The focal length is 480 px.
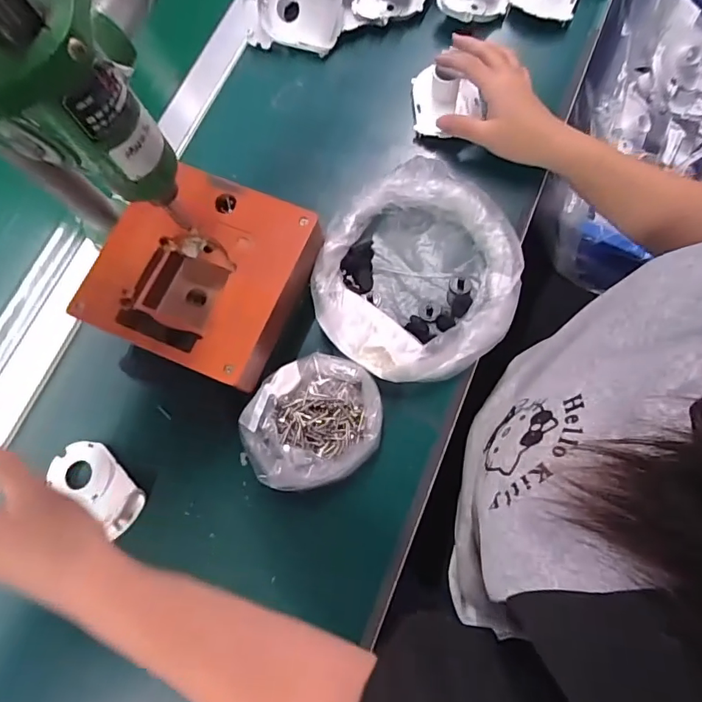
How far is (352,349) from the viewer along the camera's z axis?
0.397 metres

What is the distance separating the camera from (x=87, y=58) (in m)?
0.207

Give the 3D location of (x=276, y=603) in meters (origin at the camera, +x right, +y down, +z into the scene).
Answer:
(-0.058, 0.198, 0.391)

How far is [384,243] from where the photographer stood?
1.454 ft

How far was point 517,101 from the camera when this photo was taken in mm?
403

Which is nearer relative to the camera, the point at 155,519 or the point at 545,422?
the point at 545,422

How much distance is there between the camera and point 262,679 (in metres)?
0.298

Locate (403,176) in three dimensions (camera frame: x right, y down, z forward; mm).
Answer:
(49, -158, 426)

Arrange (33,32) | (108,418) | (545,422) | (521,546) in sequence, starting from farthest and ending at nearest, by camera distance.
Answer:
(108,418) → (545,422) → (521,546) → (33,32)

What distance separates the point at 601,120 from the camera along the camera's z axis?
1.918 ft

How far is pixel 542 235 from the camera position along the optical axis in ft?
2.078

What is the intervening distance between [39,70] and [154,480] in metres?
0.312

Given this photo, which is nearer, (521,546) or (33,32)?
(33,32)

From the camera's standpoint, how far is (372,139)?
480 millimetres

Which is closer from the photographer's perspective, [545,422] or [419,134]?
[545,422]

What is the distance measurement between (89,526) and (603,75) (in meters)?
0.725

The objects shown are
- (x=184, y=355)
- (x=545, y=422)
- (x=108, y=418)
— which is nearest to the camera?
(x=545, y=422)

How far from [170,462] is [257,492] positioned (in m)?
0.078

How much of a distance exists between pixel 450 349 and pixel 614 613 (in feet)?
0.779

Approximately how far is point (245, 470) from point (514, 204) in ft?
1.116

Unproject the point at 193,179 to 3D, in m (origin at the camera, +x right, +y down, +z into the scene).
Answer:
(-0.127, -0.140, 0.394)

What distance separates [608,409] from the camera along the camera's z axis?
26.4cm

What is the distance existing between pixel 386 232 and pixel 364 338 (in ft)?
0.374
